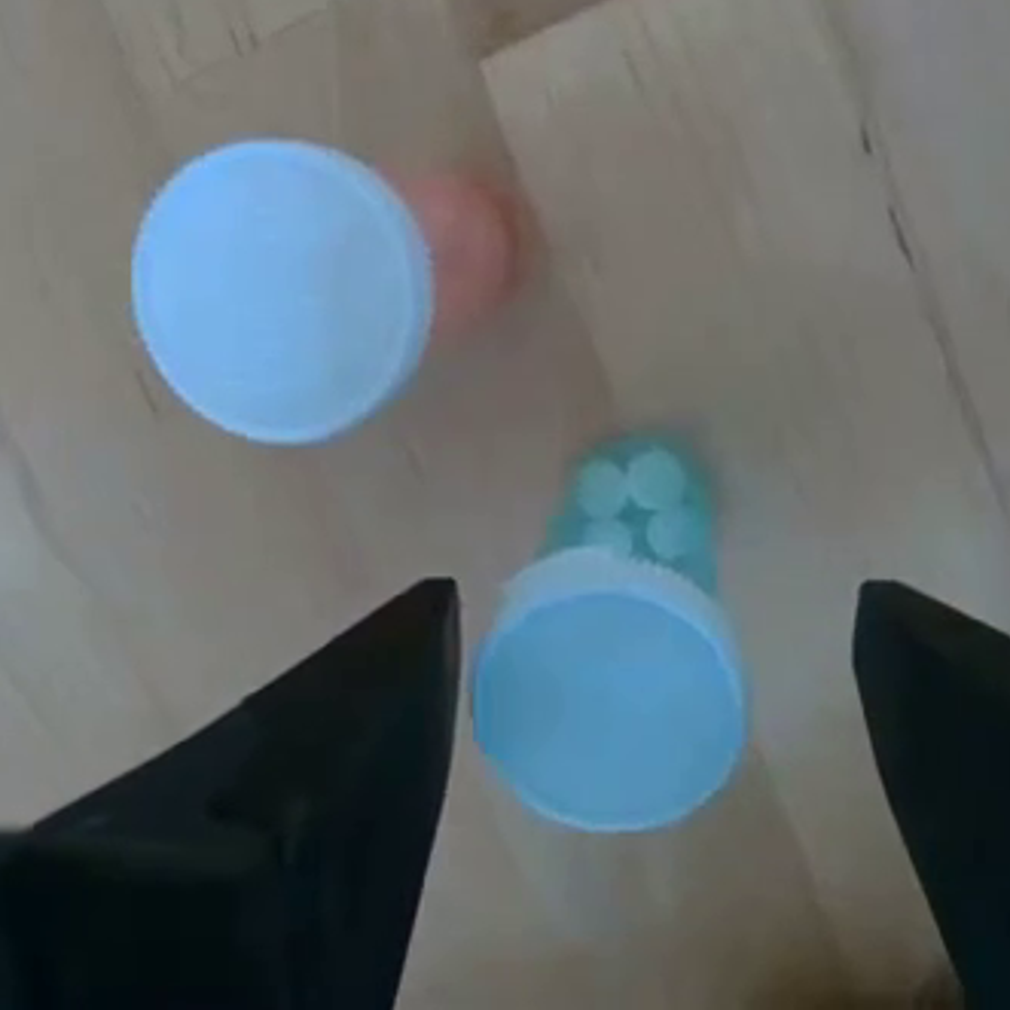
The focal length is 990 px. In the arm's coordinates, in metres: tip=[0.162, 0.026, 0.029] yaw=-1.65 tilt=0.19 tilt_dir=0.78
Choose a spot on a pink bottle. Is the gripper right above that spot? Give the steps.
Pink bottle: at (291, 285)
Where the gripper would land: (666, 628)
Offset right in the image ≈ -0.031 m
Offset up in the image ≈ 0.038 m
Image right, in the arm's axes = (cos(yaw), sin(yaw)) = (cos(-1.65), sin(-1.65)) = (-0.079, -0.997)
Image up, in the arm's axes = (-sin(yaw), cos(yaw)) = (0.997, -0.079)
Move = offset right · image right + offset up · image up = -0.031 · (-0.079, -0.997) + 0.038 · (0.997, -0.079) = (0.040, 0.028) m
Goal = tip + move = (0.162, 0.026) + (0.040, 0.028) = (0.202, 0.054) m
Length of the move = √(0.040² + 0.028²) = 0.049 m
Lined up (within 0.02 m)? 0.049 ≥ 0.02, so no
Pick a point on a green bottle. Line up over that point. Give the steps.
Green bottle: at (611, 675)
Where the gripper would land: (666, 628)
Offset right in the image ≈ -0.004 m
Offset up in the image ≈ 0.004 m
Image right, in the arm's axes = (cos(yaw), sin(yaw)) = (cos(-1.65), sin(-1.65)) = (-0.079, -0.997)
Image up, in the arm's axes = (-sin(yaw), cos(yaw)) = (0.997, -0.079)
Move = offset right · image right + offset up · image up = -0.004 · (-0.079, -0.997) + 0.004 · (0.997, -0.079) = (0.004, 0.004) m
Goal = tip + move = (0.162, 0.026) + (0.004, 0.004) = (0.166, 0.030) m
Length of the move = √(0.004² + 0.004²) = 0.006 m
Lined up to begin with (within 0.02 m)? 0.006 < 0.02, so yes
